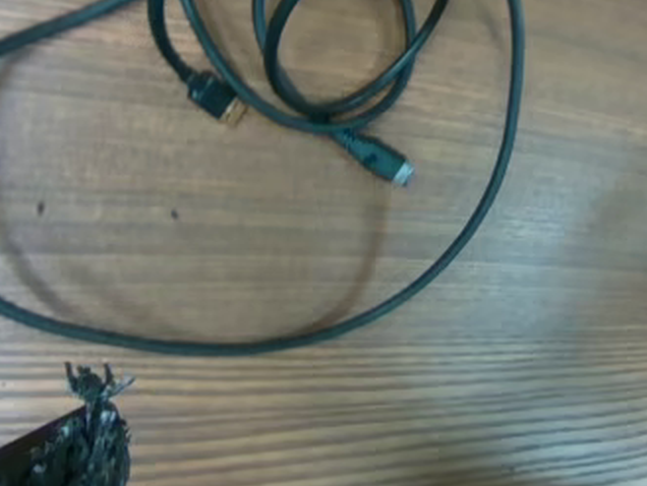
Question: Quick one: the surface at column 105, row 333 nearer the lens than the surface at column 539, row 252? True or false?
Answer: True.

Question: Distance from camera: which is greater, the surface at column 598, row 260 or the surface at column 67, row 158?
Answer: Of the surface at column 598, row 260 and the surface at column 67, row 158, the one with the larger depth is the surface at column 598, row 260.

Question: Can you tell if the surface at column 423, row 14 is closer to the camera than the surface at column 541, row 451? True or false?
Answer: True.

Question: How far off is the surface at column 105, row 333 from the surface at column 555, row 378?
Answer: The estimated distance from the surface at column 105, row 333 to the surface at column 555, row 378 is 0.248 m.

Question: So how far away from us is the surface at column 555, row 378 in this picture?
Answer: The scene depth at the surface at column 555, row 378 is 0.373 m.

